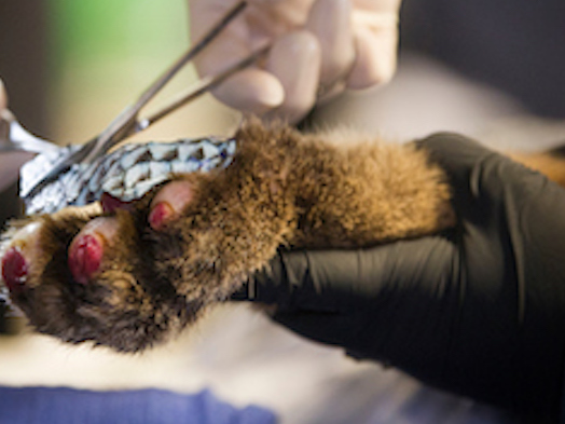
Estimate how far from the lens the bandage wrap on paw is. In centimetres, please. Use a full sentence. The bandage wrap on paw appears at a camera distance of 39.0 centimetres.
